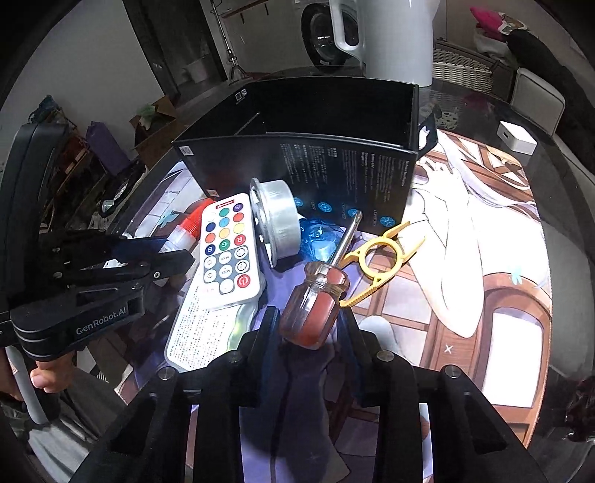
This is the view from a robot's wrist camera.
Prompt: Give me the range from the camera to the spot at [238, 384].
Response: 2.6 in

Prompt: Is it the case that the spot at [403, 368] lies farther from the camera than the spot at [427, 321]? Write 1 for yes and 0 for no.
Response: 0

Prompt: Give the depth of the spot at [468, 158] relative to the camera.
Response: 7.0 in

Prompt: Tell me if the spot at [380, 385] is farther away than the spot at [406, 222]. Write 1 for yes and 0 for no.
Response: 0

